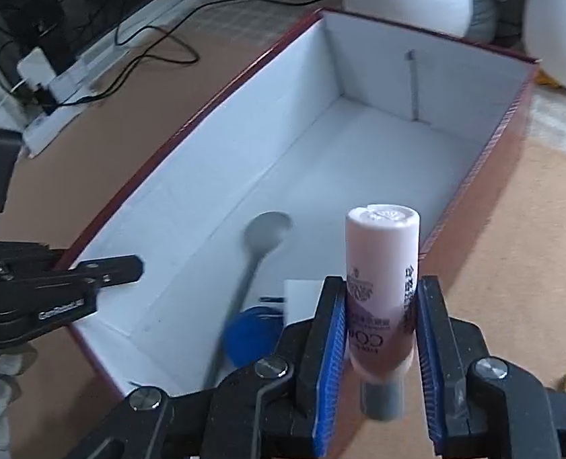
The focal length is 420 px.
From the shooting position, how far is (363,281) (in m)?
0.10

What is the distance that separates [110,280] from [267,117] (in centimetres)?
17.8

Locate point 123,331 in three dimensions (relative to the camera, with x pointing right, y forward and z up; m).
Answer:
(-0.130, 0.310, -0.082)

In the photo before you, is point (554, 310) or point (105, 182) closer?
point (554, 310)

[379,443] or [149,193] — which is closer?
[379,443]

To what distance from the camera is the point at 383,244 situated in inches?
3.87

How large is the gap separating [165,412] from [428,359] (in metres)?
0.06

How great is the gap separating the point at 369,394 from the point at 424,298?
0.04 meters

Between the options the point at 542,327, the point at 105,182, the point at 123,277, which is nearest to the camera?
the point at 542,327

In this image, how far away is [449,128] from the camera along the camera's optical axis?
1.073ft

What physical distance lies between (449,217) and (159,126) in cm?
37.3

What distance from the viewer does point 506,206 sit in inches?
11.02

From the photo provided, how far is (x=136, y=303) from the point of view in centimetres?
31.1

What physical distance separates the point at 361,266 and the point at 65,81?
0.57 m

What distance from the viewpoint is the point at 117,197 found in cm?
26.3

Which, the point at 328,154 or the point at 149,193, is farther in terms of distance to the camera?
the point at 328,154

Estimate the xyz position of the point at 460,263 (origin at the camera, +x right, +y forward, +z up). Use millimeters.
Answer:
(114, 253, -24)

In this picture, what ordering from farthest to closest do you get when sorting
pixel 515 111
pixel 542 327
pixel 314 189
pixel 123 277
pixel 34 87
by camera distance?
pixel 34 87 → pixel 314 189 → pixel 123 277 → pixel 542 327 → pixel 515 111

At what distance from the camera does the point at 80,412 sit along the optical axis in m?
0.30

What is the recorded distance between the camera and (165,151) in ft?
0.90

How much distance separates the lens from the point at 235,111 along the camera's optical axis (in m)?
0.30

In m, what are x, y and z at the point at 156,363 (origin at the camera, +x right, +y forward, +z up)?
(-0.101, 0.301, -0.104)

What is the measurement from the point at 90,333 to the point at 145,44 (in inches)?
20.15
